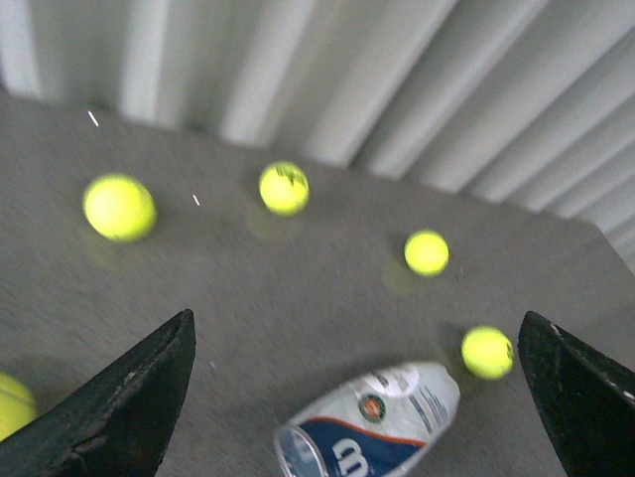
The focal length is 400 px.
(1) Looking at this photo, what's the depth of the point at (227, 18)?
Solution: Somewhere near 469 mm.
(2) Kindly provide the distance between the point at (380, 184) and the point at (405, 162).
Solution: Best guess: 61 mm.
(3) dist the point at (215, 366) to the point at (425, 235)?
Solution: Best guess: 365 mm.
(4) What's the camera's distance to the point at (215, 366)?
Solution: Estimated at 400 mm.
(5) Which of the point at (380, 184) and the point at (425, 235) is at the greater distance from the camera?
Solution: I think the point at (380, 184).
